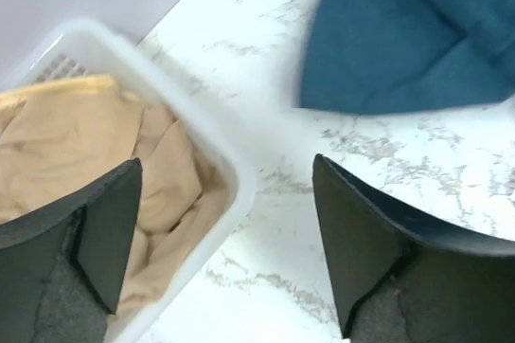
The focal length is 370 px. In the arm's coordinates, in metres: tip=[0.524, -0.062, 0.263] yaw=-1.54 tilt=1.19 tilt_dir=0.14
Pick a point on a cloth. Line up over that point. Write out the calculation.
Cloth: at (65, 131)
Going straight down, the gripper lands at: (297, 207)
Gap right in the picture ≈ -0.216 m
Gap up in the picture ≈ 0.075 m
Picture right, in the arm's axes = (cos(yaw), sin(yaw)) = (cos(-1.54), sin(-1.54)) = (0.031, -1.000)
Picture up, in the arm's axes = (-sin(yaw), cos(yaw)) = (1.000, 0.031)
Move = gap right × picture right + gap up × picture up = -0.216 × (0.031, -1.000) + 0.075 × (1.000, 0.031) = (0.068, 0.218) m
Goal = tip + move = (0.524, -0.062) + (0.068, 0.218) = (0.592, 0.156) m
Distance to move = √(0.068² + 0.218²) = 0.228 m
Lined up already (within 0.02 m)? 0.228 ≥ 0.02, so no
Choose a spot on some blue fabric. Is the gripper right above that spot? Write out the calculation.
Blue fabric: at (420, 25)
Going straight down, the gripper lands at: (297, 207)
Gap right in the picture ≈ 0.139 m
Gap up in the picture ≈ 0.177 m
Picture right, in the arm's axes = (cos(yaw), sin(yaw)) = (cos(-1.54), sin(-1.54)) = (0.031, -1.000)
Picture up, in the arm's axes = (-sin(yaw), cos(yaw)) = (1.000, 0.031)
Move = gap right × picture right + gap up × picture up = 0.139 × (0.031, -1.000) + 0.177 × (1.000, 0.031) = (0.181, -0.134) m
Goal = tip + move = (0.524, -0.062) + (0.181, -0.134) = (0.705, -0.196) m
Distance to move = √(0.181² + (-0.134)²) = 0.225 m
Lined up (within 0.02 m)? 0.225 ≥ 0.02, so no
